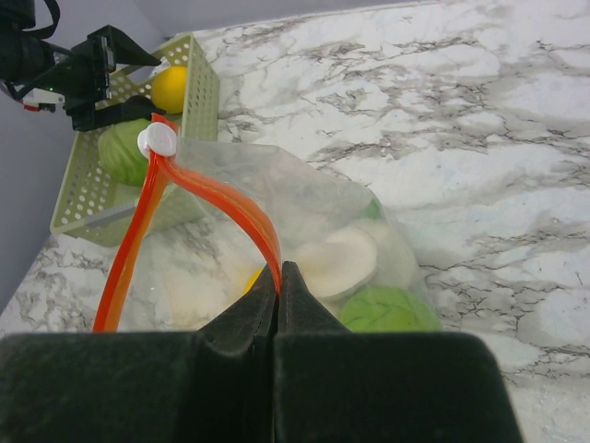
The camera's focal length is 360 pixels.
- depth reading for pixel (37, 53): 40.8 cm
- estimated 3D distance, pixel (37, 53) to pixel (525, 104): 53.6 cm
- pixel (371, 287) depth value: 26.3 cm
